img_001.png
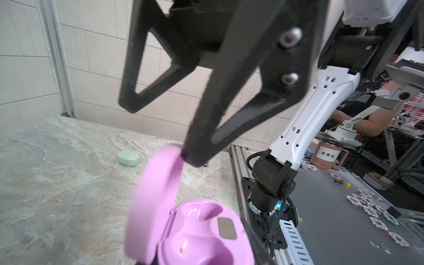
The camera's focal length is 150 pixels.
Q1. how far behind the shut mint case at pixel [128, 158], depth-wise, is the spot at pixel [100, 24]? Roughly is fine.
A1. Roughly 3 in.

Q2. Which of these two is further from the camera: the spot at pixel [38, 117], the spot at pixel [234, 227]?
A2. The spot at pixel [38, 117].

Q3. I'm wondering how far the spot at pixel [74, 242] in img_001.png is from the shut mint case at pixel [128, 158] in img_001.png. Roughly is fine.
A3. Roughly 8 in.

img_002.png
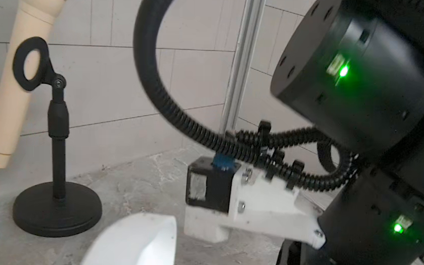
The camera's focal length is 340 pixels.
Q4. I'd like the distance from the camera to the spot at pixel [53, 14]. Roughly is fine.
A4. Roughly 16 in.

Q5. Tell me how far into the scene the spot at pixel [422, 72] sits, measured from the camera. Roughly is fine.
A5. Roughly 6 in.

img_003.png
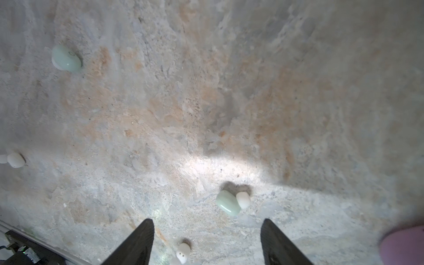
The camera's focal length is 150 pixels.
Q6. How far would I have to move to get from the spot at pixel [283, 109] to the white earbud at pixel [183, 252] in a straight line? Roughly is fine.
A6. Roughly 7 in.

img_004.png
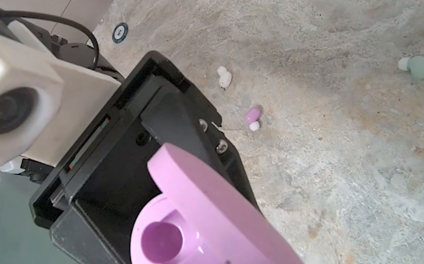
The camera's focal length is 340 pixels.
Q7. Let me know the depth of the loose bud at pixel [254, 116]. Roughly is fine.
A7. Roughly 17 in.

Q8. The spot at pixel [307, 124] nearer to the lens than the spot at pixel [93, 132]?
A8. No.

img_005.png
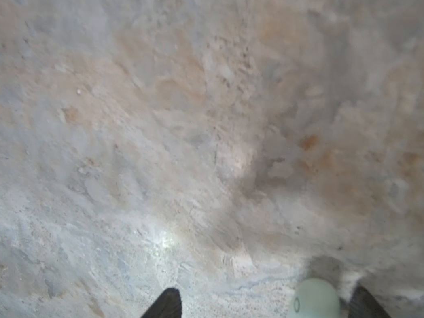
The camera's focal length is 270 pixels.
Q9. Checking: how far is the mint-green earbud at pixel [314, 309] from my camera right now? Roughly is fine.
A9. Roughly 4 in.

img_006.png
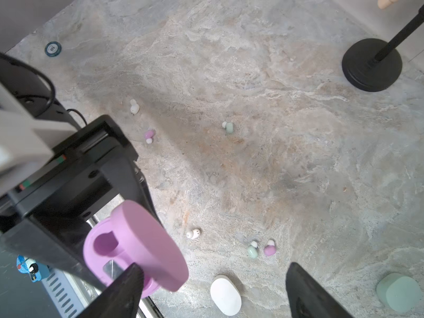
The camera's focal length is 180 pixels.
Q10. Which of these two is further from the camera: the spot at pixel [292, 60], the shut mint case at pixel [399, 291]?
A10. The spot at pixel [292, 60].

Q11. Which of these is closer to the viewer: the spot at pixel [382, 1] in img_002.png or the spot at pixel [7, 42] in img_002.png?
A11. The spot at pixel [382, 1] in img_002.png.

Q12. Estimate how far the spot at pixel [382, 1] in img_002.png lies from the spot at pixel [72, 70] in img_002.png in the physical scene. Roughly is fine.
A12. Roughly 20 in.

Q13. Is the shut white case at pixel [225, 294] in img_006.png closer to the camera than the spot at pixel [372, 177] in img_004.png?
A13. Yes.

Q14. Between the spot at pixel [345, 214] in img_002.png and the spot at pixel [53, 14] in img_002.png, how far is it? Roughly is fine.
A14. Roughly 14 in.

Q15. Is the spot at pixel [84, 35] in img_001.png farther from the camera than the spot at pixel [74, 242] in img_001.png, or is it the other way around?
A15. The spot at pixel [84, 35] in img_001.png.

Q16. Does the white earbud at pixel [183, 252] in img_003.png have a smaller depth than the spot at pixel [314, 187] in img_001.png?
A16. Yes.

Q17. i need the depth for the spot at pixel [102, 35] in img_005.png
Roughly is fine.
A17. Roughly 4 in.

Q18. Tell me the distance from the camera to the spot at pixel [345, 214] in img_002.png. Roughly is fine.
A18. Roughly 7 in.

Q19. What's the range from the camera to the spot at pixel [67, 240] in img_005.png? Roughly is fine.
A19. Roughly 6 in.

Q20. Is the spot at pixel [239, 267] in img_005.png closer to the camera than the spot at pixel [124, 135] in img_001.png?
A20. Yes.

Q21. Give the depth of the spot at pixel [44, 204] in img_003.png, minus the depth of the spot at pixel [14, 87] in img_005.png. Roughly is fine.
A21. 5 in.

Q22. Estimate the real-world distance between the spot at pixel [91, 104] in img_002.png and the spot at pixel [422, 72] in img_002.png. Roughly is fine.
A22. Roughly 21 in.

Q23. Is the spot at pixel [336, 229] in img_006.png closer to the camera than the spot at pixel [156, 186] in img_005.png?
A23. No.

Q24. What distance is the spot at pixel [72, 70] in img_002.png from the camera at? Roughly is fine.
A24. Roughly 22 in.

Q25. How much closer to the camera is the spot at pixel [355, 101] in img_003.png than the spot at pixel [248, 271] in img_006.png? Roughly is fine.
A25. 9 in.

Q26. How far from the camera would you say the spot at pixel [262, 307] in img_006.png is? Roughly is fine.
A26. Roughly 12 in.

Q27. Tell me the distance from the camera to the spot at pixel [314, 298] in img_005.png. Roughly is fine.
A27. Roughly 4 in.

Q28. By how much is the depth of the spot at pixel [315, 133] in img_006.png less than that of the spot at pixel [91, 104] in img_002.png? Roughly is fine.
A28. 9 in.

